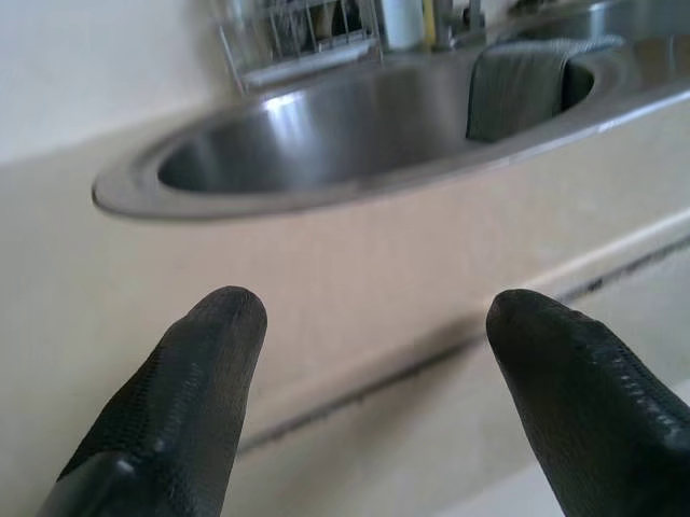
Estimate, in the real 3D scene, the distance from pixel column 332, row 312 to the steel sink seen at column 323, row 139.
462mm
Which one's further back, pixel column 373, row 388 or the steel sink seen at column 323, row 139?
the steel sink seen at column 323, row 139
So how much further back is pixel column 122, row 84 than pixel column 332, row 312, then?
422mm
Which is nearer to us in this shot, pixel column 618, row 297 or pixel column 146, row 150?
pixel column 618, row 297
